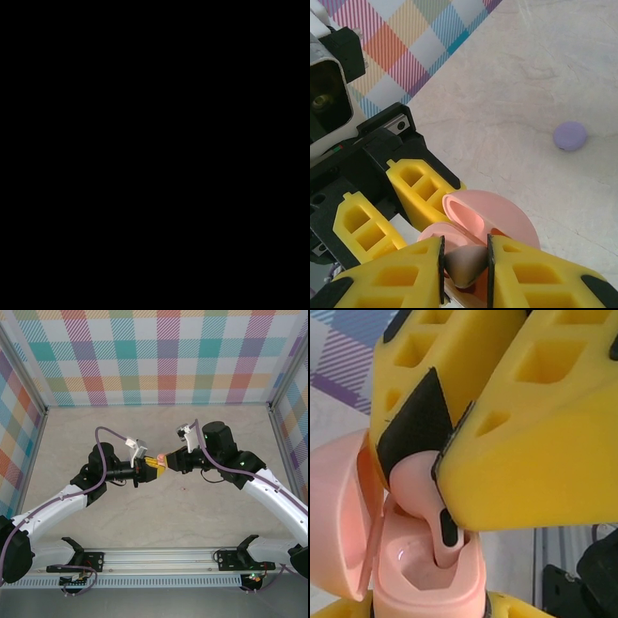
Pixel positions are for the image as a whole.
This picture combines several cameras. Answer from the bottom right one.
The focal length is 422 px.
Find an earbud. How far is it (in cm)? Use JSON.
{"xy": [417, 485], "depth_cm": 8.1}
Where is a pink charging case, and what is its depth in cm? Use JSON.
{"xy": [425, 617], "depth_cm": 6.9}
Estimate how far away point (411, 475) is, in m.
0.08
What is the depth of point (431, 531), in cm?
8.1
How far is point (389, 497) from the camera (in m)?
0.09
